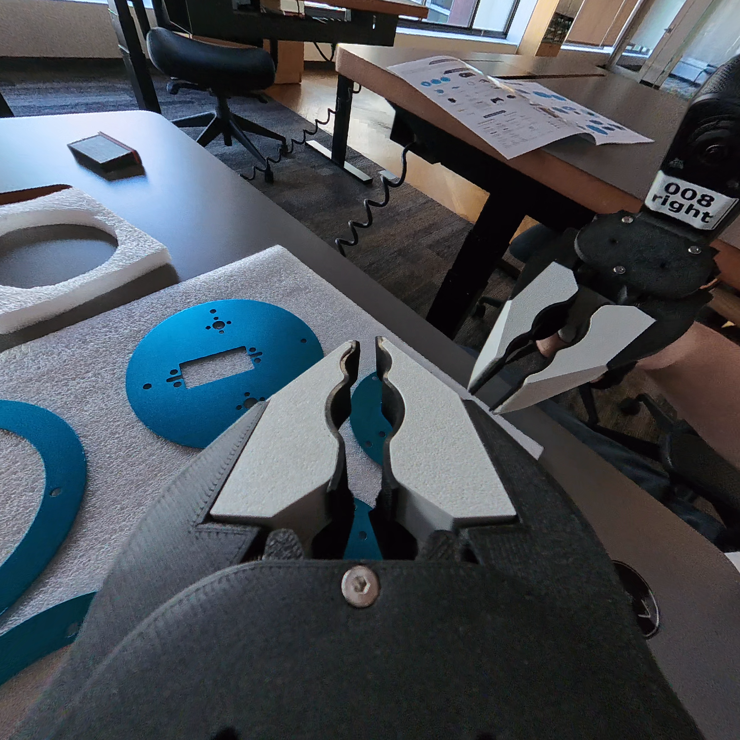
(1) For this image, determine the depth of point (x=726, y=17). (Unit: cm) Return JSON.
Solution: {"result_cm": 418.0}
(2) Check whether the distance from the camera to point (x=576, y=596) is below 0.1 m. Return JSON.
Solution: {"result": true}
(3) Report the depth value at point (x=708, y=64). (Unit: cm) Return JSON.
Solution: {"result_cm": 430.9}
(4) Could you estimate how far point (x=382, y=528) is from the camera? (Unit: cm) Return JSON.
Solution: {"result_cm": 16.4}
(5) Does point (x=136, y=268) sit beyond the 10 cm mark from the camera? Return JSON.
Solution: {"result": true}
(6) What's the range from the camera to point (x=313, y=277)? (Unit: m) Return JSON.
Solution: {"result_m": 0.276}
